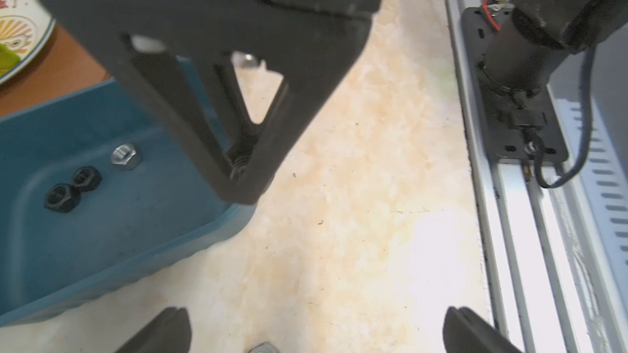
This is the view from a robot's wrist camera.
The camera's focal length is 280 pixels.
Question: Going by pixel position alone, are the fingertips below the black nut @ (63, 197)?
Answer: yes

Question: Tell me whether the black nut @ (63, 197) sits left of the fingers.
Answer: yes

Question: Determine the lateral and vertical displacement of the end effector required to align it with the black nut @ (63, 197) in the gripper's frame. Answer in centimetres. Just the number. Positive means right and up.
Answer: [-22.8, -6.1]

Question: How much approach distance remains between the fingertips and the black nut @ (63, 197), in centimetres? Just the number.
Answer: 15.3

